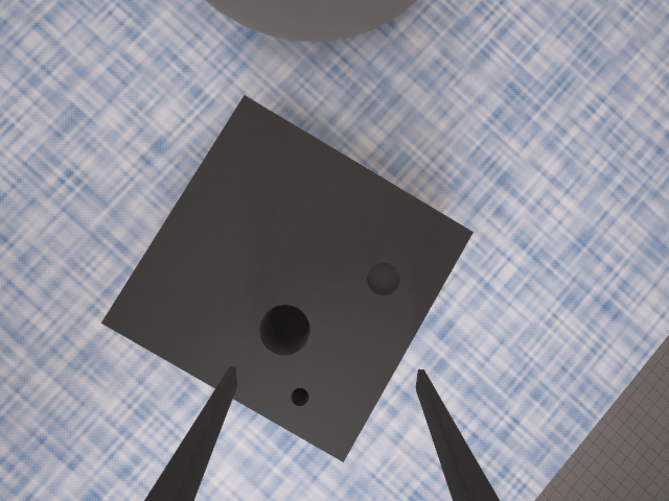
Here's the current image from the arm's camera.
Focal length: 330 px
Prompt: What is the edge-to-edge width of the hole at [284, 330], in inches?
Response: 1.0 inches

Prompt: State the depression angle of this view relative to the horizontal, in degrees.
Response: 87 deg

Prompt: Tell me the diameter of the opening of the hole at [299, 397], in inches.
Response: 0.3 inches

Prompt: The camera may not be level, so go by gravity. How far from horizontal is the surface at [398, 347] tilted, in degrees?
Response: 0 deg

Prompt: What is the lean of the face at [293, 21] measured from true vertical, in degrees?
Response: 70 deg

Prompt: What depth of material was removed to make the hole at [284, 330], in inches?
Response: 1.3 inches

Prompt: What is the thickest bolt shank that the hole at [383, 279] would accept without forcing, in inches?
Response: 0.6 inches

